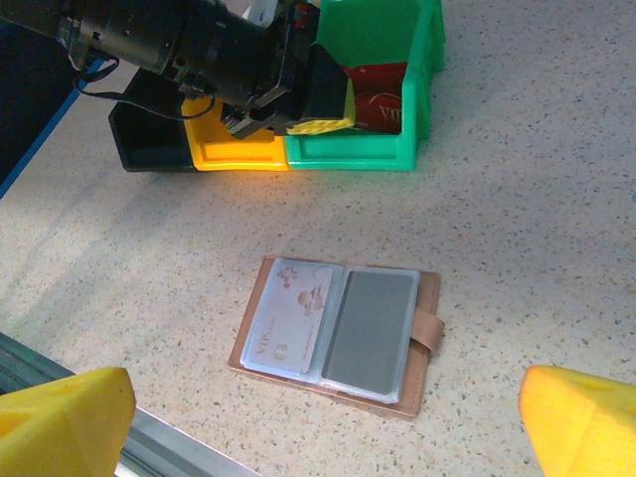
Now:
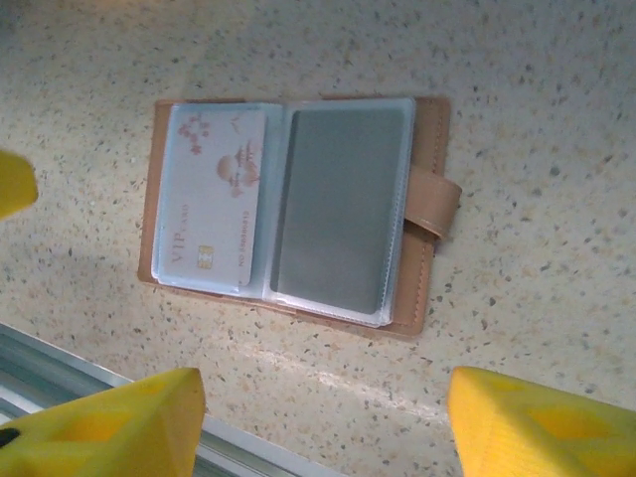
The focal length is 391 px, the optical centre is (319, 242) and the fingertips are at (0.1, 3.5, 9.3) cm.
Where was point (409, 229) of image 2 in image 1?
[413, 344]
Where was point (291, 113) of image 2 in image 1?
[348, 272]
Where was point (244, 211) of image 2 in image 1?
[312, 325]
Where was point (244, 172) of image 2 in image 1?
[315, 302]
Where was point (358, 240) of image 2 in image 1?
[381, 347]
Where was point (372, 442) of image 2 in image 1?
out of view
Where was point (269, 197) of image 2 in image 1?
[329, 318]
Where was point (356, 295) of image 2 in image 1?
[376, 381]
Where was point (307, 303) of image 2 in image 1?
[344, 386]
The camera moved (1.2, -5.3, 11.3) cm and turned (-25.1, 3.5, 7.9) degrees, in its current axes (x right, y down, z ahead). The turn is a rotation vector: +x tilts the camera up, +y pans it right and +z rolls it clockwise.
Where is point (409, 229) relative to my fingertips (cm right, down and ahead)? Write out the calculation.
Same point in image 1: (413, 344)
Lens distortion: small
Without the rotation = (413, 344) rotated by (25.1, -3.5, -7.9) degrees = (388, 158)
Parallax in y = 158 − 229 = -71 px
Pixels from centre = 158 − 242 = -84 px
Depth = (focal length × move down − pixels from centre × move ahead) / parallax = (391 × (-5.3) − (-84) × 11.3) / (-71) = (-2072.3 − (-949.2)) / (-71) = -1123.1 / (-71) = 15.8 cm
Right of the camera = (x − centre x) × depth / focal length = (409 − 319) × 15.8 / 391 = 3.6 cm
Down from the camera = (y − centre y) × depth / focal length = (229 − 242) × 15.8 / 391 = -0.5 cm
Offset = (right, down, depth) − fingertips = (3.6, -0.5, 15.8) − (0.1, 3.5, 9.3) = (3.5, -4.0, 6.5) cm
Would closing now pinch that exact spot? no
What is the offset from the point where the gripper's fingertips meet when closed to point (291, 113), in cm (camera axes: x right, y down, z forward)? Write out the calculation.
Same point in image 1: (348, 272)
Lens distortion: small, but the shift is too small to rely on once the turn is undone
Depth ≈ 18.3 cm
Right of the camera = (x − centre x) × depth / focal length = (291 − 319) × 18.3 / 391 = -1.3 cm
Down from the camera = (y − centre y) × depth / focal length = (113 − 242) × 18.3 / 391 = -6.0 cm
Offset = (right, down, depth) − fingertips = (-1.3, -6.0, 18.3) − (0.1, 3.5, 9.3) = (-1.4, -9.5, 9.0) cm
Would closing now pinch that exact spot? no
